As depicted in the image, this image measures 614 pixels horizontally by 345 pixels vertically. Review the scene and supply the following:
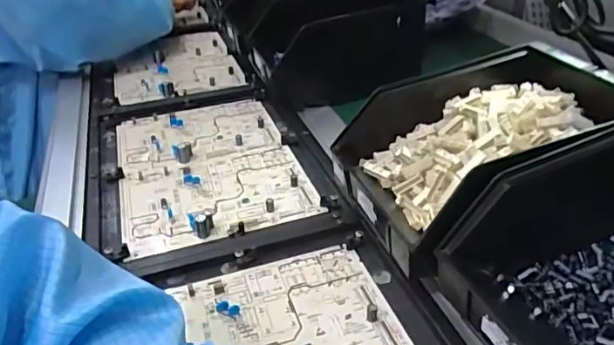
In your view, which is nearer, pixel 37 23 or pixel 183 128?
pixel 183 128

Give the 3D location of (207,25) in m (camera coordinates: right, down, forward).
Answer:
(-0.208, -0.305, 1.047)

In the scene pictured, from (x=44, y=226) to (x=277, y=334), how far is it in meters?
0.188

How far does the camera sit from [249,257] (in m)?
0.448

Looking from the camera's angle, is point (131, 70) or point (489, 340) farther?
point (131, 70)

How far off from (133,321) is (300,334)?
157mm

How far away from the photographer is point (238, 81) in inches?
32.12

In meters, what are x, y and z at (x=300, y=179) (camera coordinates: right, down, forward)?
(-0.007, 0.007, 0.556)

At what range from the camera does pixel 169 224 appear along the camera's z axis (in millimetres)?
502

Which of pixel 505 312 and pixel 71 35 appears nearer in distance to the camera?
pixel 505 312

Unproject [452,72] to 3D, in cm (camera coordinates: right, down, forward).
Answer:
(13.8, -9.5, 47.7)

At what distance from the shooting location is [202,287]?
0.427m

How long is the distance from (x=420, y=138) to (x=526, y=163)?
0.138 m

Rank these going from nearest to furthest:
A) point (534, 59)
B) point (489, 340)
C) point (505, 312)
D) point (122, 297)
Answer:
point (122, 297) → point (489, 340) → point (505, 312) → point (534, 59)

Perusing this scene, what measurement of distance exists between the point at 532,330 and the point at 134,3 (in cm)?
77.1

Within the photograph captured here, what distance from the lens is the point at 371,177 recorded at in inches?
18.32

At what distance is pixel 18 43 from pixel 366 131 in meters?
0.583

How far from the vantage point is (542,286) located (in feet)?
1.238

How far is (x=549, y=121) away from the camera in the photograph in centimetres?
41.8

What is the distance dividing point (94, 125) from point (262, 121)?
0.749 ft

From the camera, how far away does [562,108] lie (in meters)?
0.437

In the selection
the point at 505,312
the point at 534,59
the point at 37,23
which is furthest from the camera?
the point at 37,23

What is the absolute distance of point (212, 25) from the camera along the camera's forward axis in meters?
1.048
